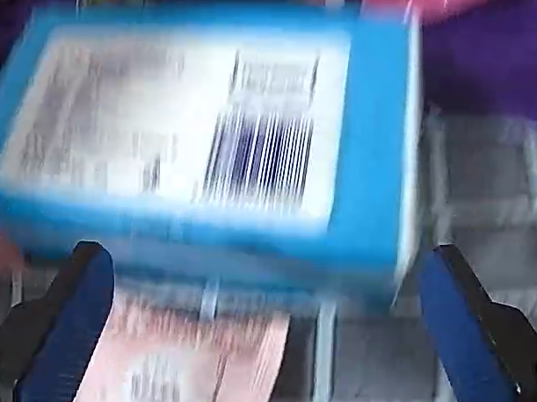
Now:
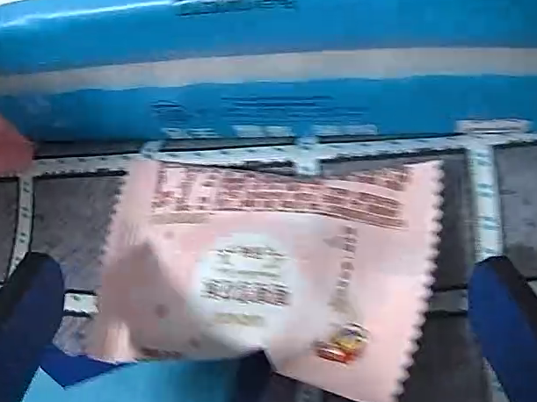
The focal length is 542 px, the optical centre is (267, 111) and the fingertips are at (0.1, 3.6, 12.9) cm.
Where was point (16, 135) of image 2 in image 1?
[12, 244]
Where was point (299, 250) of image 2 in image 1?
[191, 368]
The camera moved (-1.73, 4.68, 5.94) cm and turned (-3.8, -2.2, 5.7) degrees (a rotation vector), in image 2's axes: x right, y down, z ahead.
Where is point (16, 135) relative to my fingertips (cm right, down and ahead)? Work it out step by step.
Same point in image 1: (12, 244)
Lens distortion: too large to triangulate
Depth by eye ≈ 14.9 cm
Right of the camera ≈ -7.5 cm
Down from the camera ≈ 0.7 cm
Offset = (right, down, depth) - fingertips = (-7.5, 0.7, 14.9) - (0.1, 3.6, 12.9) = (-7.6, -2.9, 2.0) cm
Between the fingers? no
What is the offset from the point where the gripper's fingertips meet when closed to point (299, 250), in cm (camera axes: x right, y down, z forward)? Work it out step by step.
Same point in image 1: (191, 368)
Lens distortion: too large to triangulate
Depth by eye ≈ 10.8 cm
Right of the camera = (x - centre x) × depth / focal length = (299 - 267) × 10.8 / 542 = 0.6 cm
Down from the camera = (y - centre y) × depth / focal length = (250 - 111) × 10.8 / 542 = 2.8 cm
Offset = (right, down, depth) - fingertips = (0.6, 2.8, 10.8) - (0.1, 3.6, 12.9) = (0.5, -0.8, -2.1) cm
Between the fingers? maybe
